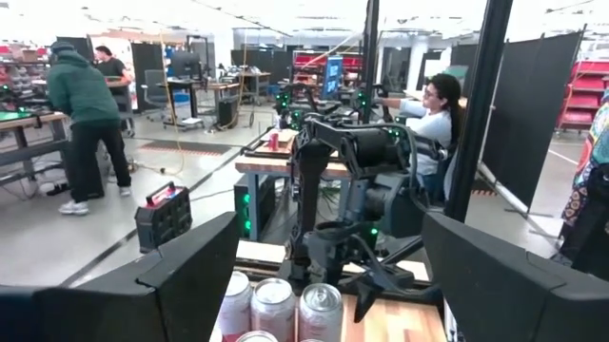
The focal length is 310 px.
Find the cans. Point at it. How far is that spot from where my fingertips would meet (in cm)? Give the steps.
Where the fingertips would meet: pixel (335, 227), depth ≈ 11.0 cm
Cans: pixel (276, 304), depth ≈ 42.4 cm
Ahead = object depth - fingertip depth = 42.4 - 11.0 = 31.4 cm
Right of the fingertips ≈ -5.2 cm
Down from the fingertips ≈ 16.2 cm
Distance = √(ahead² + right² + down²) = √(31.4² + (-5.2)² + 16.2²) = 35.7 cm
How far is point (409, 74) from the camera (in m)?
4.829
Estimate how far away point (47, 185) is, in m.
3.443
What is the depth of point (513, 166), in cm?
348.1
